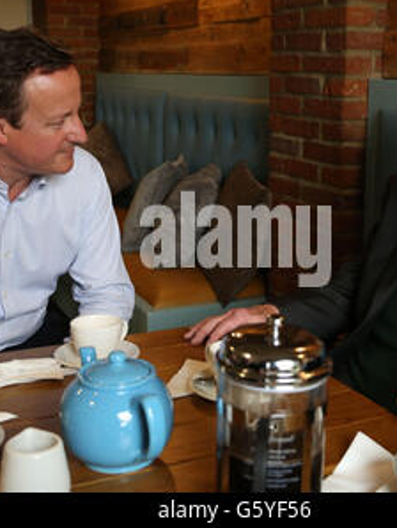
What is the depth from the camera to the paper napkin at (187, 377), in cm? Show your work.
Edges: (202, 360), (174, 399)
Physical size parallel to the image plane ≈ 8.1 cm
Size in pixels = sqrt((202 - 174)^2 + (399 - 360)^2) = 48 px
Focal length ≈ 720 px
Distance = focal length * physical size / size in pixels = 720 * 8.1 / 48 = 121.5 cm
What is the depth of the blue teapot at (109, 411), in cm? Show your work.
Edges: (116, 351), (116, 474)
Physical size parallel to the image plane ≈ 15.1 cm
Size in pixels = 474 - 351 = 123 px
Distance = focal length * physical size / size in pixels = 720 * 15.1 / 123 = 88.4 cm
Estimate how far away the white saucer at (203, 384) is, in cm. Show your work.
Edges: (206, 369), (206, 400)
Physical size parallel to the image plane ≈ 5.0 cm
Size in pixels = 400 - 369 = 31 px
Distance = focal length * physical size / size in pixels = 720 * 5.0 / 31 = 116.1 cm
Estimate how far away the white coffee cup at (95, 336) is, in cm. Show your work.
Edges: (70, 332), (127, 332)
Physical size parallel to the image plane ≈ 9.9 cm
Size in pixels = 127 - 70 = 57 px
Distance = focal length * physical size / size in pixels = 720 * 9.9 / 57 = 125.1 cm
